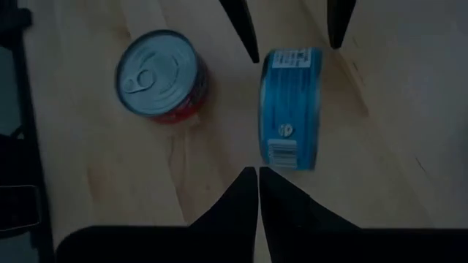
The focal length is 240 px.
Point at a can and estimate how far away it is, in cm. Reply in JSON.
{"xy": [161, 87], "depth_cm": 21.6}
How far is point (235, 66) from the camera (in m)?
0.24
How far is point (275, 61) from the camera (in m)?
0.14
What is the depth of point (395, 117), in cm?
19.2
